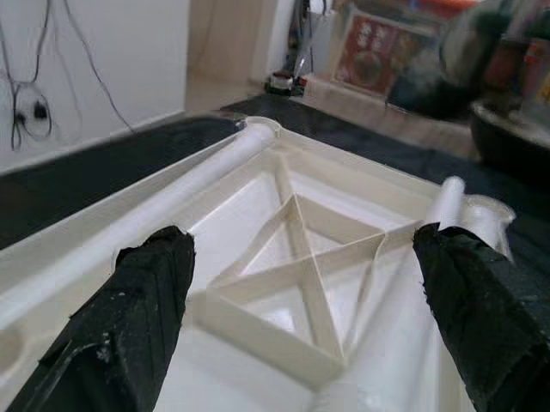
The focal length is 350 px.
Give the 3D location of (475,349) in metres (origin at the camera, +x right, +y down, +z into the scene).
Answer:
(0.041, 0.030, 0.072)

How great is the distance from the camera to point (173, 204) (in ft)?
0.938

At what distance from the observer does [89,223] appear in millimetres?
255

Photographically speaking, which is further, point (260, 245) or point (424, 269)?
point (260, 245)

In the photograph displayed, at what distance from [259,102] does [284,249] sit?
43.5cm

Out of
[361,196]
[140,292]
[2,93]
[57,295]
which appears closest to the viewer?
[140,292]

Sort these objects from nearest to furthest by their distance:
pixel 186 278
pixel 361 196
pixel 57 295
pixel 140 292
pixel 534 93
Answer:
pixel 140 292
pixel 186 278
pixel 57 295
pixel 361 196
pixel 534 93

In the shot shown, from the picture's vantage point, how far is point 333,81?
97.2cm

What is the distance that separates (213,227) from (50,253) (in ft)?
0.405

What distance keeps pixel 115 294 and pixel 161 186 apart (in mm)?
258

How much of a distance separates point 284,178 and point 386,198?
12.6 centimetres

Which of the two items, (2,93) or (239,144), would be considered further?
(2,93)

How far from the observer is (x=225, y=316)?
0.222m

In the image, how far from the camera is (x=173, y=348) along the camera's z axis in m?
0.085

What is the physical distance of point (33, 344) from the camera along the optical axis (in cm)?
18.0

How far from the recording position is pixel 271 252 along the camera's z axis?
0.976 ft

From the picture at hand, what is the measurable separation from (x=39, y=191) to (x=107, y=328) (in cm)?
31.3

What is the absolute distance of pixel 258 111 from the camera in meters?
0.625

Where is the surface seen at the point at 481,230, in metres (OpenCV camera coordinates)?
(0.204, 0.027, 0.347)

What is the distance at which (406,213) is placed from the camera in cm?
40.1

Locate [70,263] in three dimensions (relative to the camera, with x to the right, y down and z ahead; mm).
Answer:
(-130, 38, 218)

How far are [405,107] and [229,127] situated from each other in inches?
22.30

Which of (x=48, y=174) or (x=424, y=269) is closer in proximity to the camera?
(x=424, y=269)
